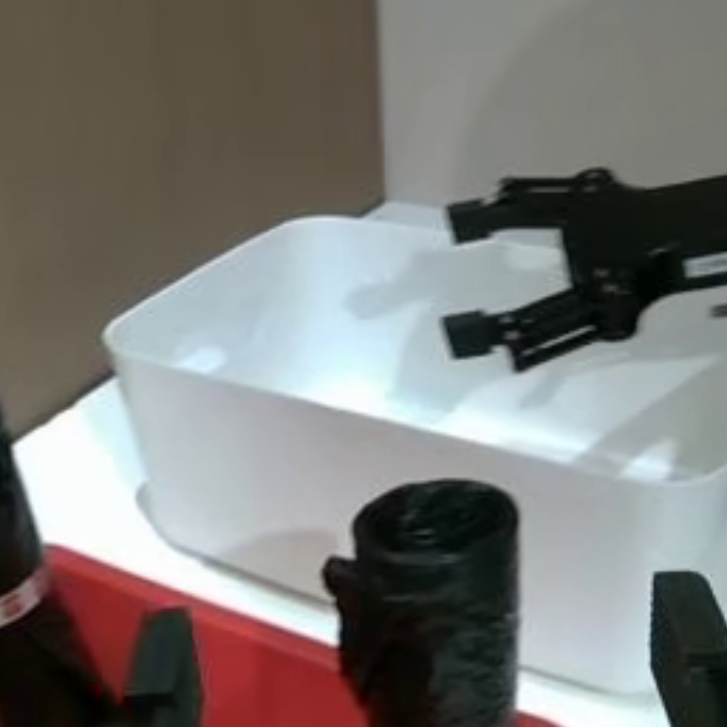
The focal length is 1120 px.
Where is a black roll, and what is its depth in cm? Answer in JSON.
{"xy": [425, 589], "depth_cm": 29.1}
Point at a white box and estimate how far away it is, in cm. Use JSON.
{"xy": [646, 487], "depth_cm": 40.9}
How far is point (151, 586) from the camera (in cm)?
42.8
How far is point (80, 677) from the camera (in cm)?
40.1
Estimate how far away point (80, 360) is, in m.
0.705
